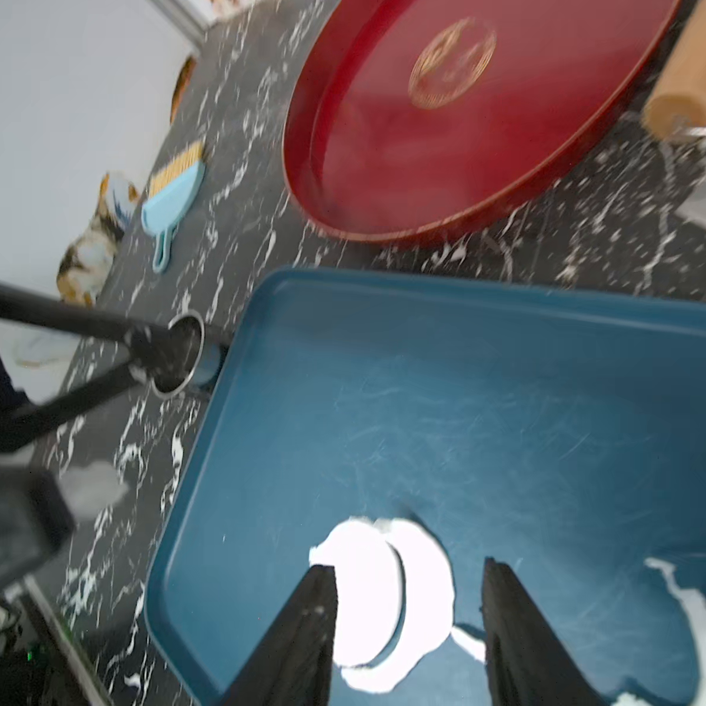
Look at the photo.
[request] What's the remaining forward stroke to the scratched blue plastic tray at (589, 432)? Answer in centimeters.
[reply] 8.2 centimeters
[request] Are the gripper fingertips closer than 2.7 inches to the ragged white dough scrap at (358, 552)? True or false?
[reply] false
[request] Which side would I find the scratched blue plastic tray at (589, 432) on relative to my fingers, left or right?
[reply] right
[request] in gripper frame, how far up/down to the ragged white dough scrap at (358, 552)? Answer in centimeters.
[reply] 9.6 centimeters down
